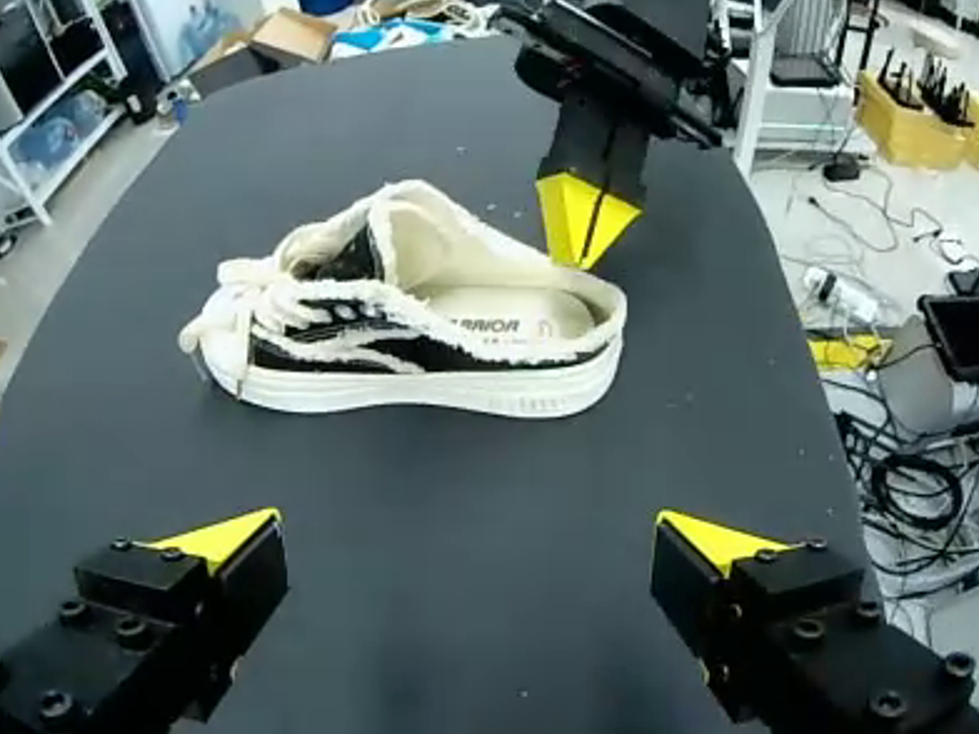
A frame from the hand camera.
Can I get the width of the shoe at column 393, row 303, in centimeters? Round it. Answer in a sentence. Width-wise, the shoe at column 393, row 303 comes in at 12 centimeters.
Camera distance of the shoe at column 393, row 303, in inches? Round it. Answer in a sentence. The camera sees the shoe at column 393, row 303 at a depth of 9 inches.
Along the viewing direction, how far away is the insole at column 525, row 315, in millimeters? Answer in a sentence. The z-distance from the camera to the insole at column 525, row 315 is 313 millimeters.
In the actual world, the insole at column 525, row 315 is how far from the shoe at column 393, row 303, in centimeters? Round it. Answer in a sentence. The vector from the insole at column 525, row 315 to the shoe at column 393, row 303 has a length of 10 centimeters.
